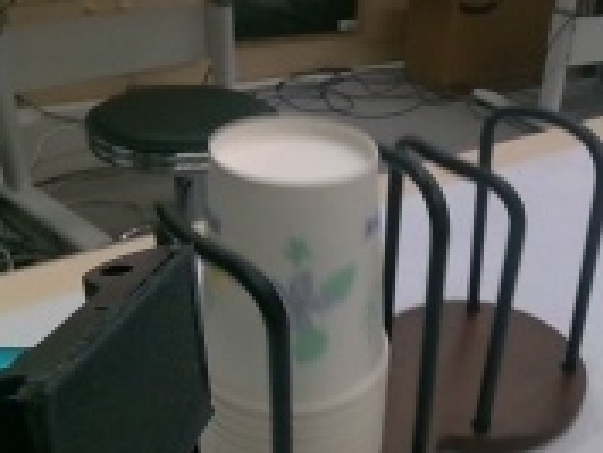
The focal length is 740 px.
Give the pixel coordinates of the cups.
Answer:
(294,311)

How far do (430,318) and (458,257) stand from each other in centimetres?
20.9

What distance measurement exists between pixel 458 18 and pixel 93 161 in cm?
131.3

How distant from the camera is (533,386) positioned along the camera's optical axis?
0.332 meters

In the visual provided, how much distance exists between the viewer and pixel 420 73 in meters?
2.811

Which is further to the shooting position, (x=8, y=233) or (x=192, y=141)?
(x=8, y=233)

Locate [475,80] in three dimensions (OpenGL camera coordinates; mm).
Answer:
(652, 548, -2736)

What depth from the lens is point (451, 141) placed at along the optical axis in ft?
7.648

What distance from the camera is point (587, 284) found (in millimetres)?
314

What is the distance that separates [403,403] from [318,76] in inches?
103.92

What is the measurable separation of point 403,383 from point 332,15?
8.876 ft

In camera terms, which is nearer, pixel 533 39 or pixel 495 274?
pixel 495 274

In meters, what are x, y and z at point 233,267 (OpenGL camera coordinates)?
(-0.018, -0.011, -0.207)

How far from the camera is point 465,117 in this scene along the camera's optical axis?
100.54 inches

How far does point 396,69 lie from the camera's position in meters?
3.000

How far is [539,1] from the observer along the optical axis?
2.673 m

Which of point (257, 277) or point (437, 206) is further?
point (437, 206)

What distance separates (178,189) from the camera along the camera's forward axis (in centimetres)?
139.9
